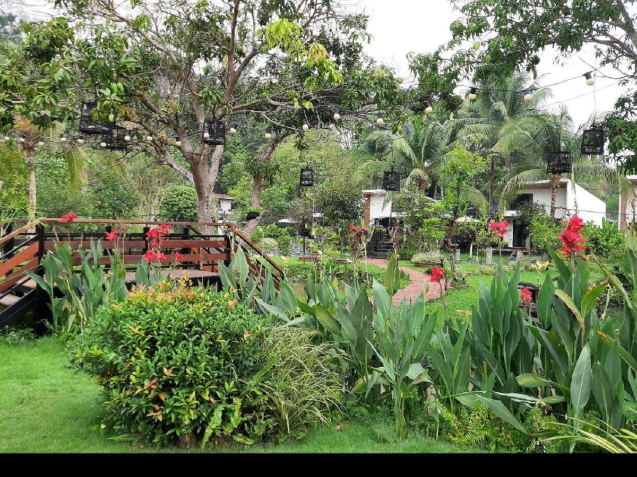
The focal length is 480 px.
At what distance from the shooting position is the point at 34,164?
22.2ft

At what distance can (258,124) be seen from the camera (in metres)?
7.14

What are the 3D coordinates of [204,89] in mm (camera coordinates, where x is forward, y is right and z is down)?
(4421, -1052, -1374)

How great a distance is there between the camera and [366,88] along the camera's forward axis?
4.98 meters

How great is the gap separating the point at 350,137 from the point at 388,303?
20.7 feet

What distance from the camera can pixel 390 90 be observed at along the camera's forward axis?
5102 mm

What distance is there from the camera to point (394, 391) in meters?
1.92

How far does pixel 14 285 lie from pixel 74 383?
169 cm

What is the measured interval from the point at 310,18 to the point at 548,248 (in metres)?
4.32

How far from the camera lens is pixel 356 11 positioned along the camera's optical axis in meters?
5.35

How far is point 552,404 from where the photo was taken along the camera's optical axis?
5.84ft

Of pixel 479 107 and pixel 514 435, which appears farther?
pixel 479 107

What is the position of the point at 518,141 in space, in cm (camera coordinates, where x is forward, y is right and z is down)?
(1135, 473, -230)

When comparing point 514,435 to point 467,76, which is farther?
point 467,76

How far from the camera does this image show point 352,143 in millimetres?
7485

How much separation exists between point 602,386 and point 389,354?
2.39ft

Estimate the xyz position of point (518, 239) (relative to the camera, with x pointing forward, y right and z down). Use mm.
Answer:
(13644, 5671, 23)

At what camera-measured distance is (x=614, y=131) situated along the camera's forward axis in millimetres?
4306

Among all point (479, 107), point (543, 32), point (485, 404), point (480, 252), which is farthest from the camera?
point (479, 107)

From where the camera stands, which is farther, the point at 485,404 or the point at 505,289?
the point at 505,289

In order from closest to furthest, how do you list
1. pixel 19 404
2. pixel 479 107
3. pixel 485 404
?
pixel 485 404 < pixel 19 404 < pixel 479 107

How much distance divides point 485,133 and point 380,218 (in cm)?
386

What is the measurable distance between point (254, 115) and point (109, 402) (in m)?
5.03
